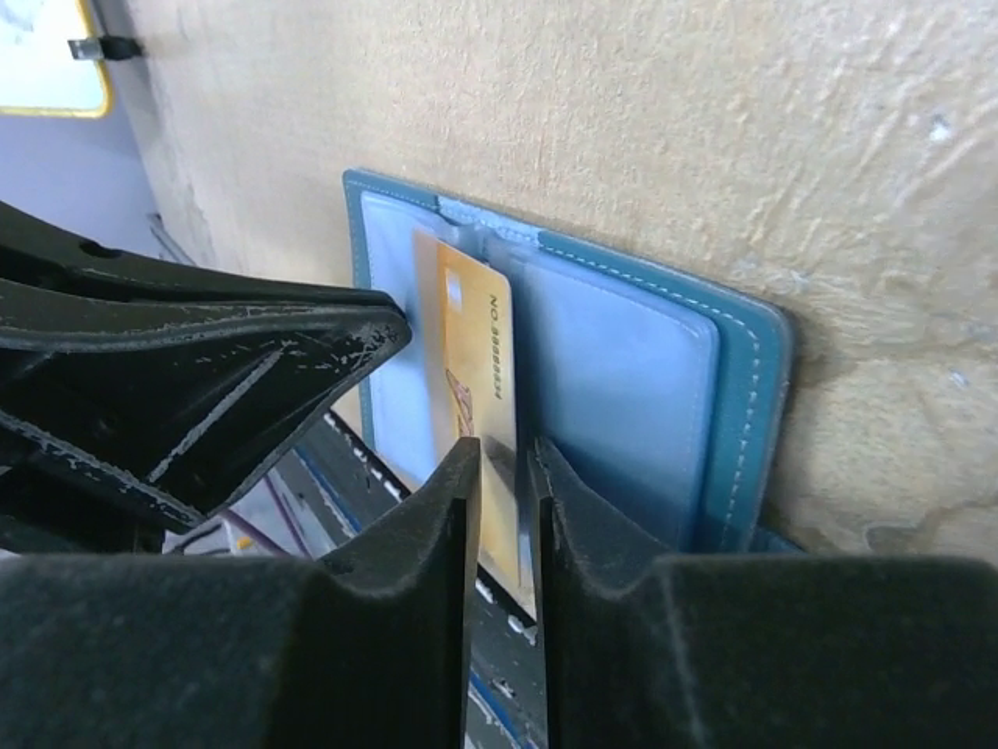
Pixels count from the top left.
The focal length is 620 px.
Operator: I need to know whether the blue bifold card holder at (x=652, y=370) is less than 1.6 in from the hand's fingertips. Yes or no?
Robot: no
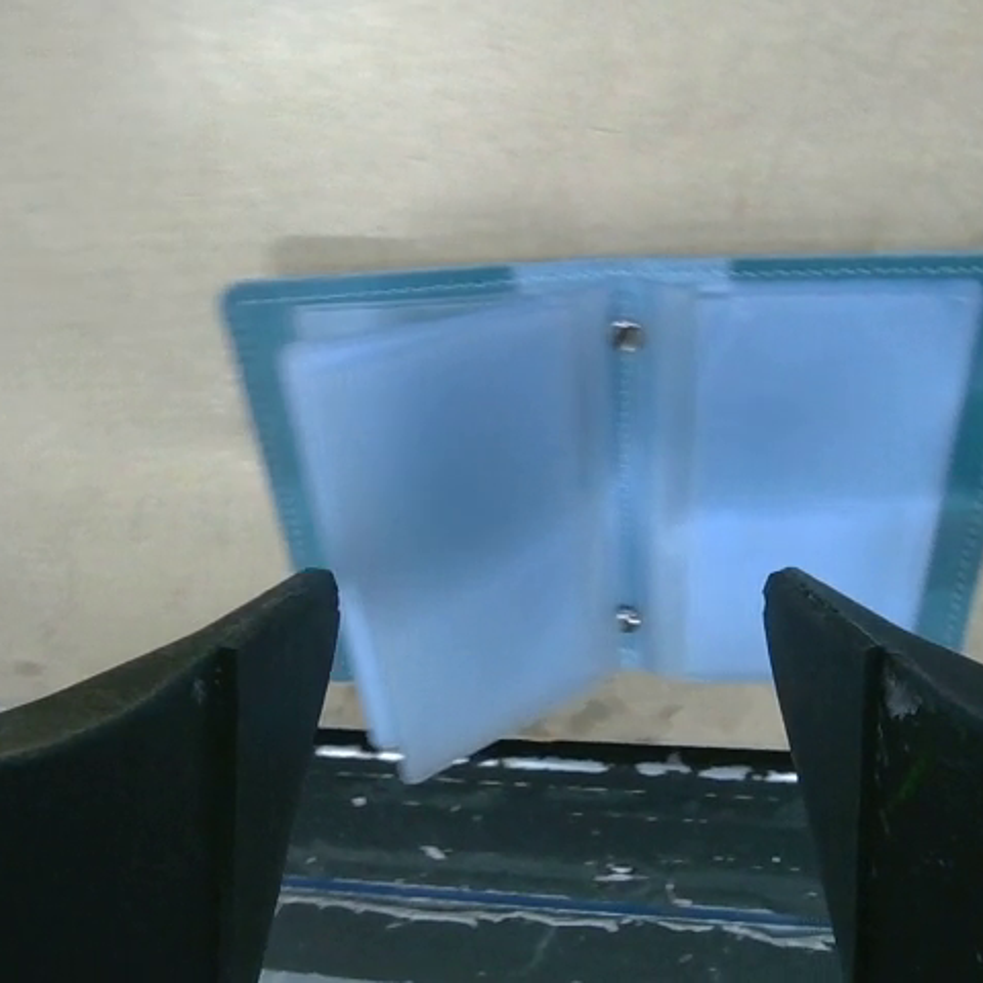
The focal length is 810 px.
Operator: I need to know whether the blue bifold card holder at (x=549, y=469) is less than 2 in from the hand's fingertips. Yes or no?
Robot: yes
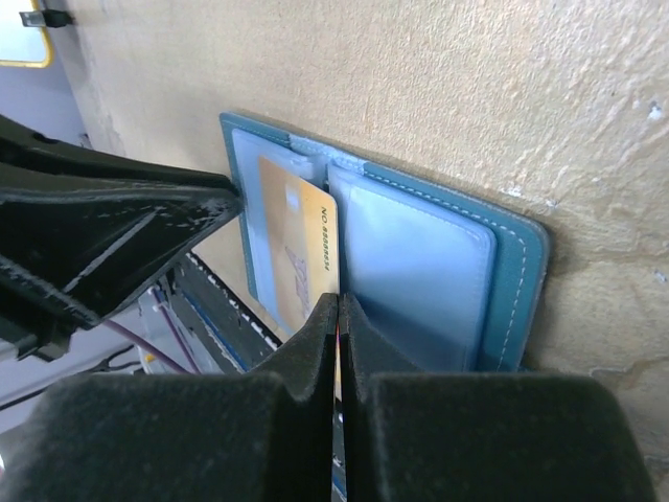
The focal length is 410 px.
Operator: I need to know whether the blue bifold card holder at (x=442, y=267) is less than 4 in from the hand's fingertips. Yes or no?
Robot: yes
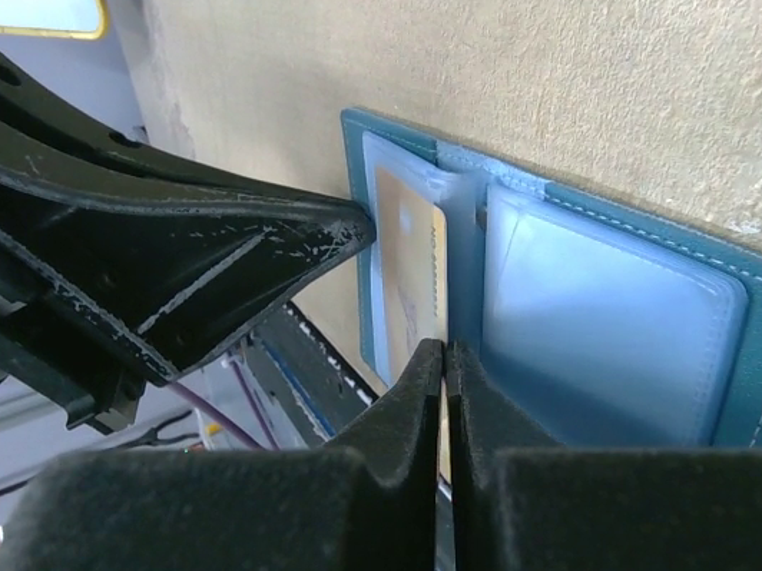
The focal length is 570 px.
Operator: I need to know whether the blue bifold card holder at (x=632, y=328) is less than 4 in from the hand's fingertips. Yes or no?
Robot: yes
